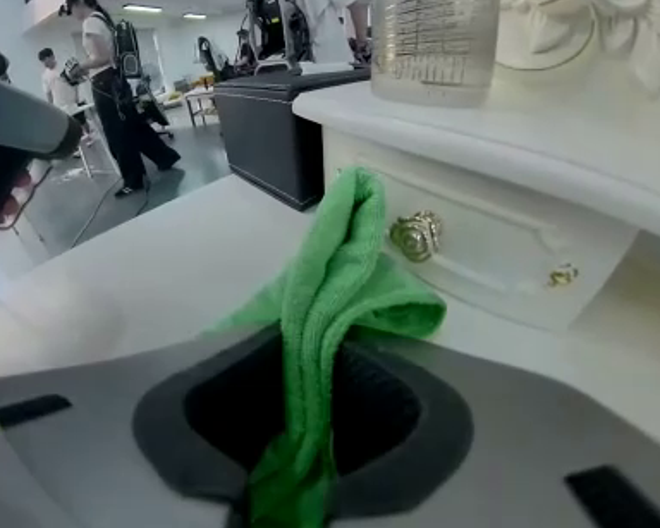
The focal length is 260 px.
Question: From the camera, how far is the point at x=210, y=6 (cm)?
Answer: Roughly 270.1 centimeters

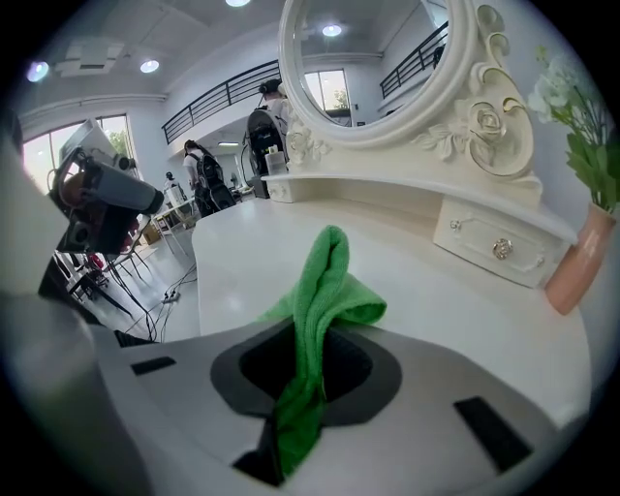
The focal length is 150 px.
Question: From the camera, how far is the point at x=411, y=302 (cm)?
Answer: Roughly 11.6 centimeters

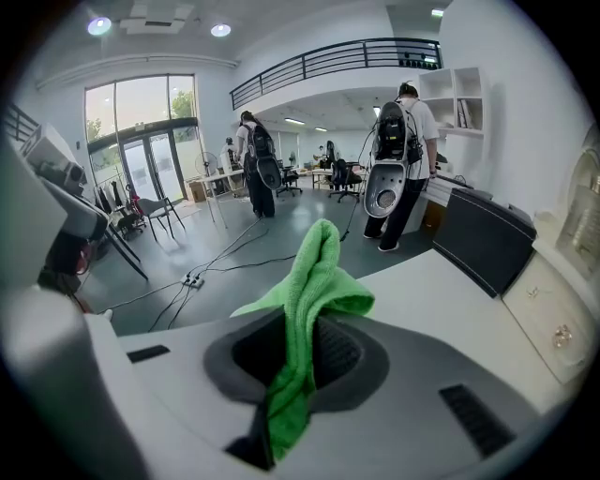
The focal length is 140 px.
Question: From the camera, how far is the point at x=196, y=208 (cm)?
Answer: Roughly 300.8 centimeters

